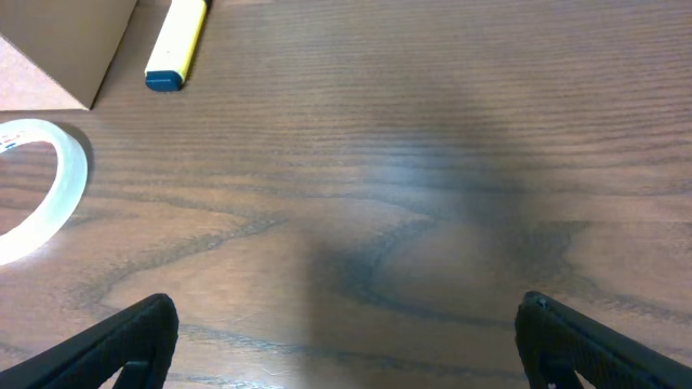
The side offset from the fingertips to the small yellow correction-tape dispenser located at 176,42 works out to 5 in left.
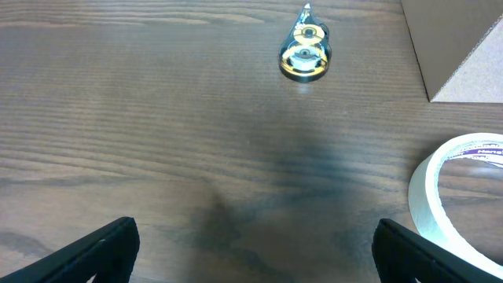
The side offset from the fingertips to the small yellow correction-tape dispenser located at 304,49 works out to 2 in right.
